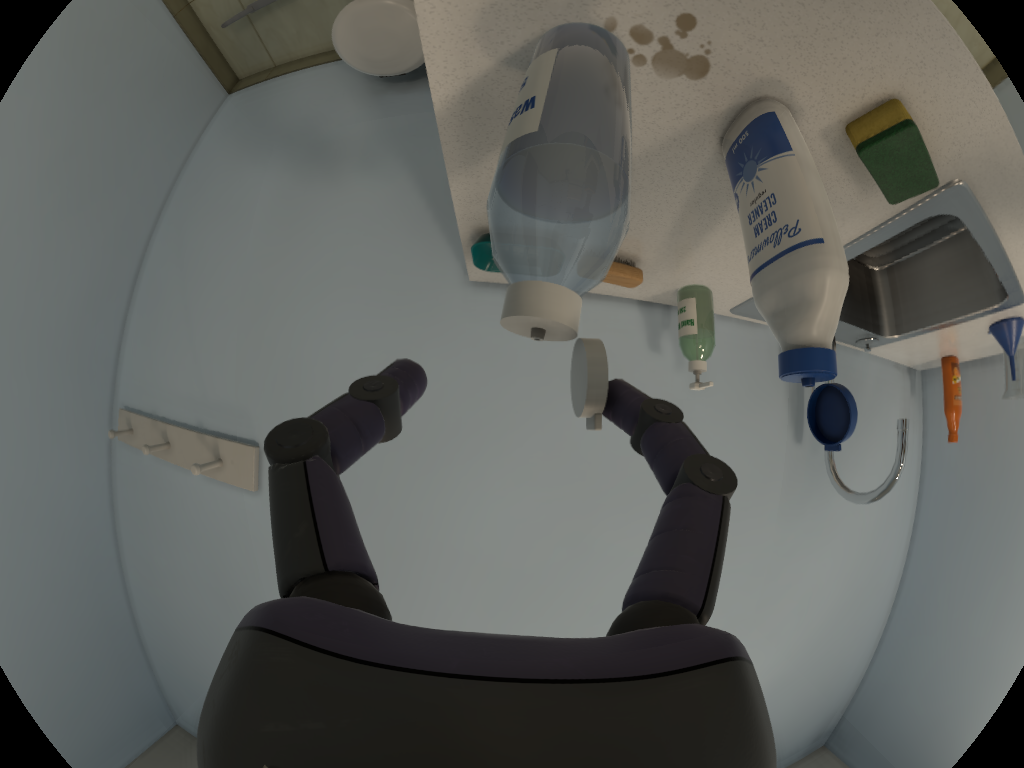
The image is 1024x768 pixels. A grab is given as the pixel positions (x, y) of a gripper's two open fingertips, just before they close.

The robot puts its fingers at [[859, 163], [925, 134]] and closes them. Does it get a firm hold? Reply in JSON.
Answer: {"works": true}

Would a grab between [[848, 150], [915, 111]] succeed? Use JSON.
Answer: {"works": true}

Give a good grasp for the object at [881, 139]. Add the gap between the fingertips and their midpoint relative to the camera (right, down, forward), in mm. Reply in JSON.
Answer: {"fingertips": [[857, 165], [926, 131]], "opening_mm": 86, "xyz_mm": [316, -196, 115]}

